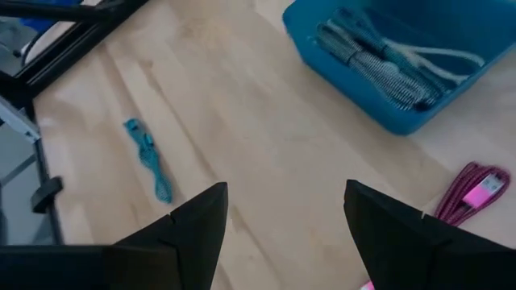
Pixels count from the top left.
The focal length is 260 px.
What vertical offset, in the gripper frame, lies between the blue bin at pixel x=468, y=25 and the gripper's approach axis (millimeters)? Return JSON. Count up as positive. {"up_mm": 77}
Side offset from my fingertips to the blue bin at pixel x=468, y=25 (millimeters)? Return JSON. Count right as positive. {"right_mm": 188}
Is the blue bin at pixel x=468, y=25 still farther away than 80 millimetres along the line the tool tip is pointing? Return JSON. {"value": true}
